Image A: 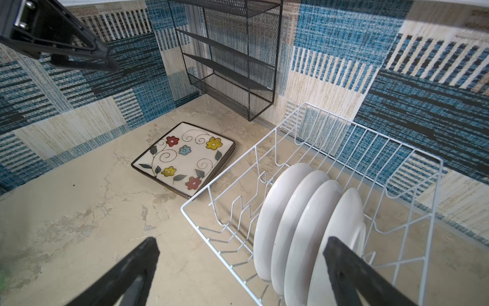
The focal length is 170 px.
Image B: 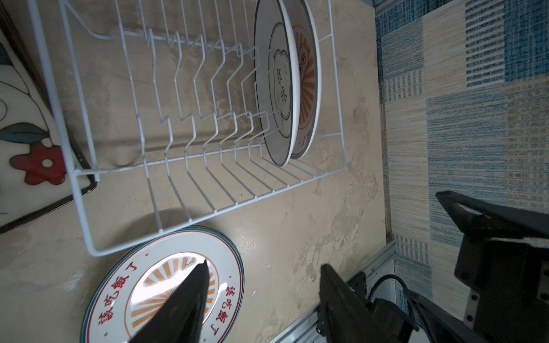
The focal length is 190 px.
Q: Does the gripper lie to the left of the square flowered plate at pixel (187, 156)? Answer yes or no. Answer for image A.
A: No.
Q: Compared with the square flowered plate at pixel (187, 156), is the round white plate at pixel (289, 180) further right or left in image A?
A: Right.
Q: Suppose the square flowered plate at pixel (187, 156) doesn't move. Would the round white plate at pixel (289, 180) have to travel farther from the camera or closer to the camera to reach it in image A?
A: Farther.
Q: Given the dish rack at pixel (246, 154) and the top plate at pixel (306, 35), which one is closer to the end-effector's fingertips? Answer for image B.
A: The top plate.
